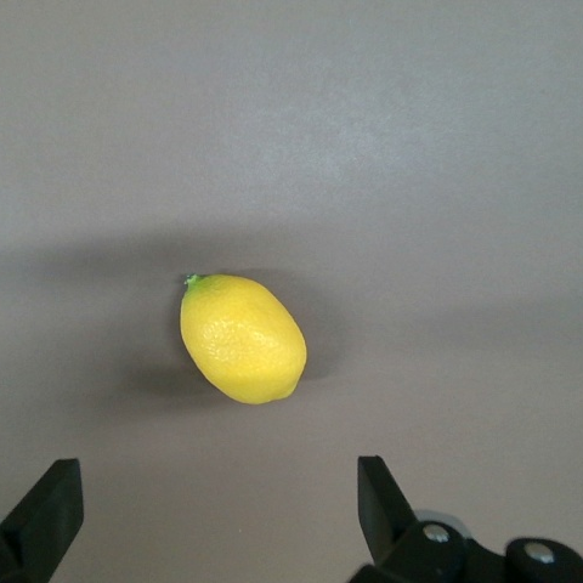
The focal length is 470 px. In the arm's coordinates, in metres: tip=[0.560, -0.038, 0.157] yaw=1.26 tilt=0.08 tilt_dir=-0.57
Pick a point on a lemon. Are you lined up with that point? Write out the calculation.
Lemon: pixel (242, 337)
Spot straight below the gripper: (235, 358)
Offset right in the image ≈ 0.005 m
Offset up in the image ≈ 0.012 m
Image right, in the arm's axes = (cos(yaw), sin(yaw)) = (cos(1.26), sin(1.26)) = (0.306, 0.952)
Image up, in the arm's axes = (-sin(yaw), cos(yaw)) = (-0.952, 0.306)
Move = offset right · image right + offset up · image up = 0.005 · (0.306, 0.952) + 0.012 · (-0.952, 0.306) = (-0.010, 0.008) m
Target = tip + move = (0.560, -0.038) + (-0.010, 0.008) = (0.550, -0.030) m
Length of the move = √((-0.010)² + 0.008²) = 0.013 m
Lined up (within 0.02 m)? 0.013 < 0.02, so yes
